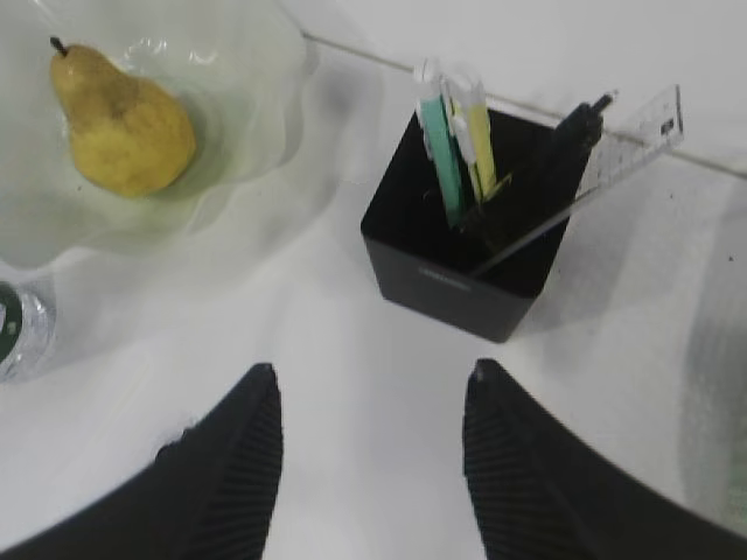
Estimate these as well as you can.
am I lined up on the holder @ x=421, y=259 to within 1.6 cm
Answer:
No
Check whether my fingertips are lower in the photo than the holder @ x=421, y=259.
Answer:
Yes.
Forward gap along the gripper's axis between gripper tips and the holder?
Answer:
About 9.9 cm, forward only.
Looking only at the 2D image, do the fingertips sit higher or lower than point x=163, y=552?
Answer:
The fingertips are higher in the 2D image.
